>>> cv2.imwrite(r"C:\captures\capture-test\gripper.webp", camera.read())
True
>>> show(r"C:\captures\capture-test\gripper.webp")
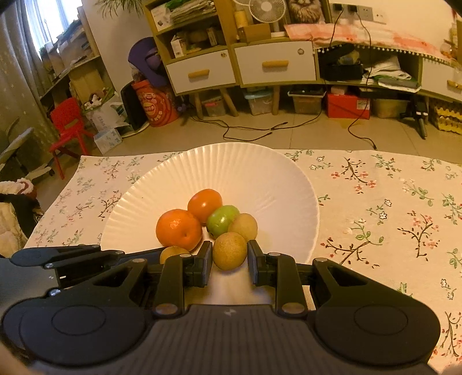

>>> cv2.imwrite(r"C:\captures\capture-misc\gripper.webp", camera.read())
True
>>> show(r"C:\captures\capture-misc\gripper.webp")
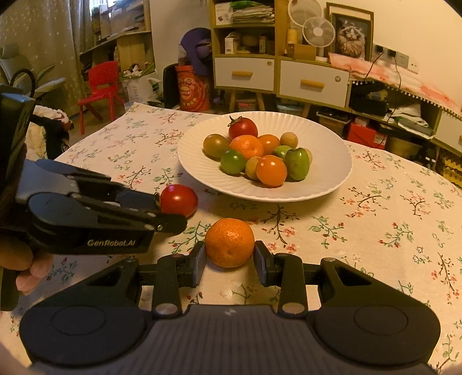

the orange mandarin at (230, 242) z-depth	5.1 inches
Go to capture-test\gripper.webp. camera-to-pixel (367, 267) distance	5.7 inches
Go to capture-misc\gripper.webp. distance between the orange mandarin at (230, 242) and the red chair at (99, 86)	73.7 inches
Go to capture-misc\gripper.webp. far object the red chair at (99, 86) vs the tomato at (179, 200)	The red chair
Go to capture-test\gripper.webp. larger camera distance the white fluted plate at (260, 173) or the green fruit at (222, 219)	The white fluted plate
